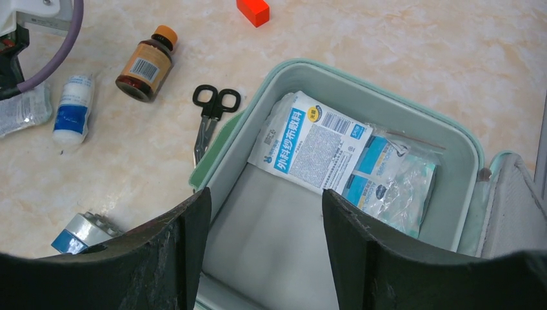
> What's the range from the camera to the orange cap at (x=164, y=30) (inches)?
14.3 in or so.
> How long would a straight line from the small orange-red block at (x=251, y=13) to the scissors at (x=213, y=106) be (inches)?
It comes to 6.0 in.
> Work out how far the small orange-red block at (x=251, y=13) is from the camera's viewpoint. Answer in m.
Its depth is about 0.398 m.
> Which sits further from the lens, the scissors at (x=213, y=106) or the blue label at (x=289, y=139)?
The more distant is the scissors.
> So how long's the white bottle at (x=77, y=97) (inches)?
It comes to about 3.5 in.
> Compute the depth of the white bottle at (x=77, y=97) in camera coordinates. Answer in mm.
It's about 335 mm away.
